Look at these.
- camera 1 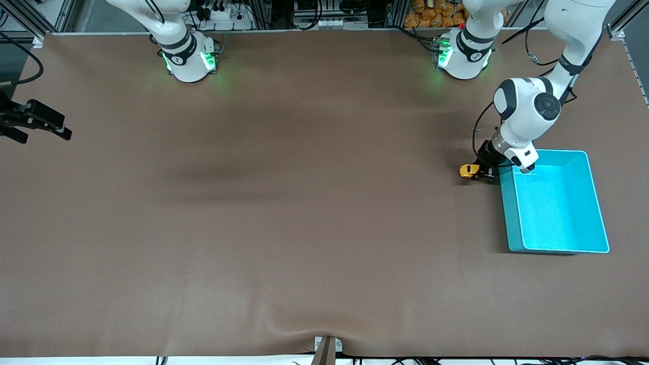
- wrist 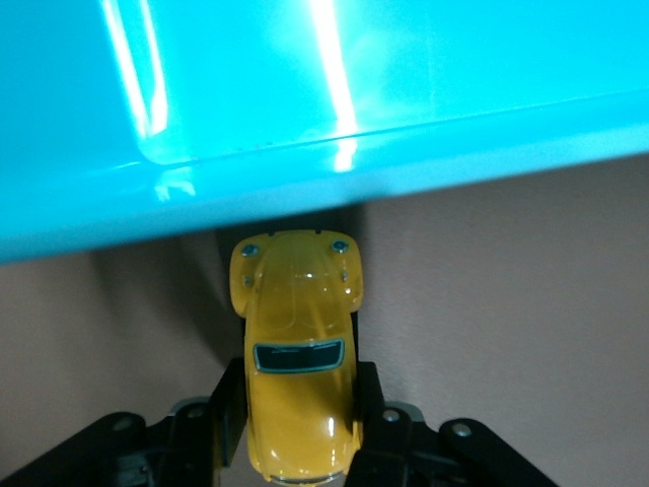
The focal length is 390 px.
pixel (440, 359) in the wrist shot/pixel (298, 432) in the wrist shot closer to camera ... pixel (298, 432) in the wrist shot
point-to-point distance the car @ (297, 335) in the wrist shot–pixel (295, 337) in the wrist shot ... 0.1 cm
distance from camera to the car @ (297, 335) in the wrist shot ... 13.1 cm
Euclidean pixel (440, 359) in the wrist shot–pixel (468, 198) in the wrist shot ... 7.3 cm
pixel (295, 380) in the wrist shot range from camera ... 12.9 cm
